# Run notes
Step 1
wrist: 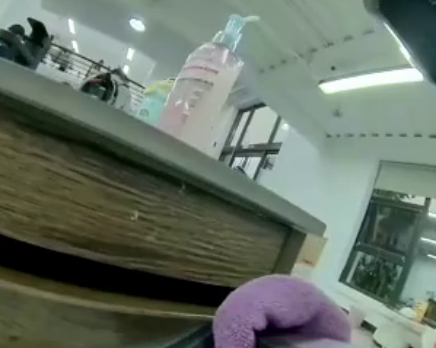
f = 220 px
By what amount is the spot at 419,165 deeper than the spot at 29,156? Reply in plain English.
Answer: The spot at 419,165 sits 265 centimeters further back.
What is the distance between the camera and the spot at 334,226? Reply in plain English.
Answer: The depth is 333 centimeters.
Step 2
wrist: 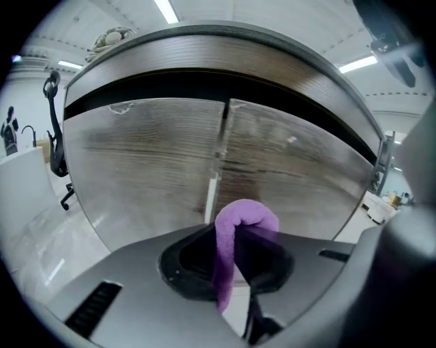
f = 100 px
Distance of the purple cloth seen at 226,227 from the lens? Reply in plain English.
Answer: Roughly 9 centimeters.
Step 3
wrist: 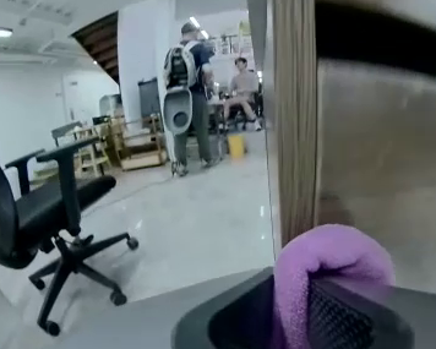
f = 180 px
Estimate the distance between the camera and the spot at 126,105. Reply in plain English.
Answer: 309 centimeters, roughly.
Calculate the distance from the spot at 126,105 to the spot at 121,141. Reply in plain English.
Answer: 61 centimeters or so.
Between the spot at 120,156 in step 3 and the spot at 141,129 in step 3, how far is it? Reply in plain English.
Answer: Around 53 centimeters, point to point.
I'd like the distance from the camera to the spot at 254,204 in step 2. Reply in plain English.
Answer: That's 9 centimeters.
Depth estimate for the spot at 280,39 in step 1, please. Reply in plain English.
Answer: 245 centimeters or so.
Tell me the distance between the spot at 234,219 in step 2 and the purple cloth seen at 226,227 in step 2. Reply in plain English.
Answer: Just about 1 centimeter.
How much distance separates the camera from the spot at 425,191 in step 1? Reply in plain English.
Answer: The camera is 254 centimeters from the spot at 425,191 in step 1.
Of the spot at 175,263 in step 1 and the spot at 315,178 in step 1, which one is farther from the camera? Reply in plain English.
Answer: That would be the spot at 315,178 in step 1.
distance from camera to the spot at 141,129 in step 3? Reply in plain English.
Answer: Its depth is about 306 centimeters.
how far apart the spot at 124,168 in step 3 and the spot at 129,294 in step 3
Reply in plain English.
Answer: It's about 240 centimeters.
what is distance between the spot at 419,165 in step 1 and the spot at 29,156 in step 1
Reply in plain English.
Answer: Around 414 centimeters, point to point.
